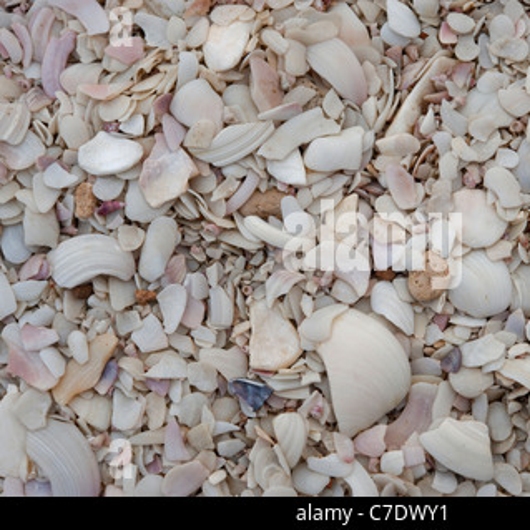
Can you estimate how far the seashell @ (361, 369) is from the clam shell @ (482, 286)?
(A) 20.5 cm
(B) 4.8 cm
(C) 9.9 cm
B
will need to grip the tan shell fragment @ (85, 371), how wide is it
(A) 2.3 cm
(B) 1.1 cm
B
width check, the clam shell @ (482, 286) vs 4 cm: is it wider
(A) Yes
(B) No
B
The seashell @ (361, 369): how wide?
2.5 cm
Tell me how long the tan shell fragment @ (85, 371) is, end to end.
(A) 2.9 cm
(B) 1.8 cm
A
